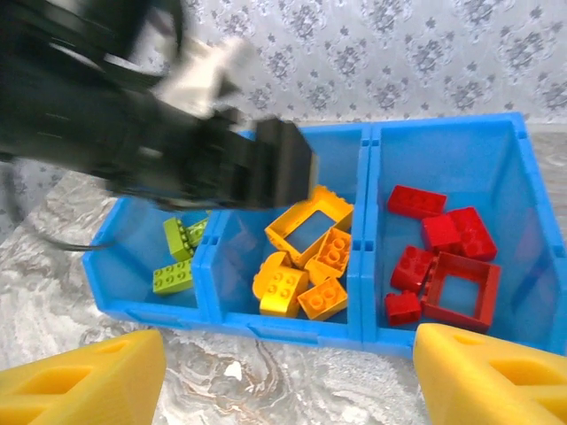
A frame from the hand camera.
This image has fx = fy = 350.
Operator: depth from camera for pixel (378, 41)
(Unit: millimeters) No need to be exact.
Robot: 491 mm.
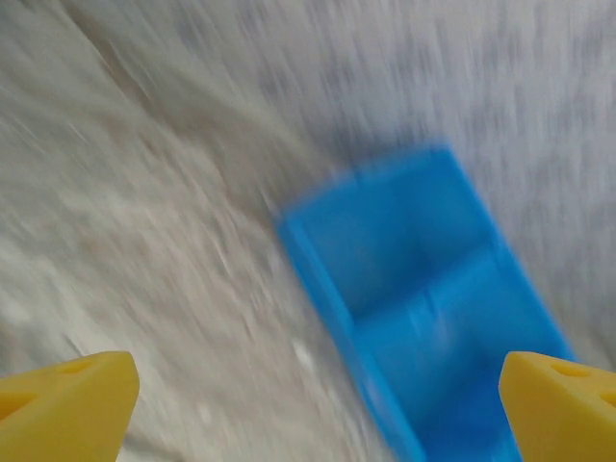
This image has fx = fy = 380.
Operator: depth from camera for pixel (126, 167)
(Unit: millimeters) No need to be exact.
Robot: 392 mm.
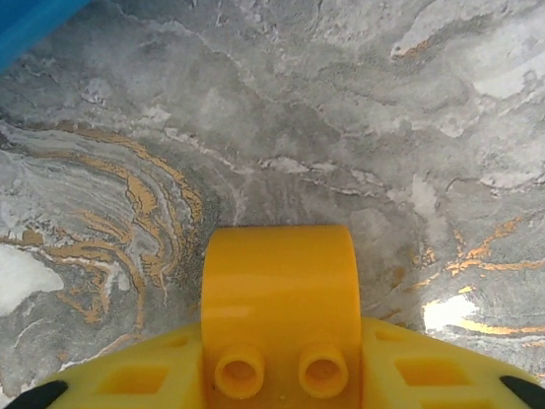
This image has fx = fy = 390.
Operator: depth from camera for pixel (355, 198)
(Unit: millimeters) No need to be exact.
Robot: 90 mm.
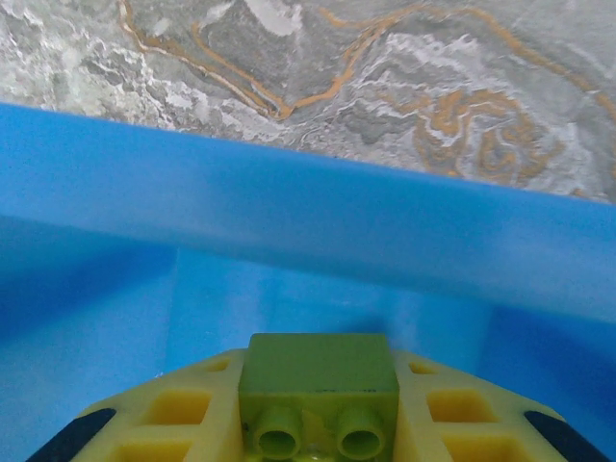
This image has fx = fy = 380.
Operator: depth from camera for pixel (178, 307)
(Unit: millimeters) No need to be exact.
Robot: 149 mm.
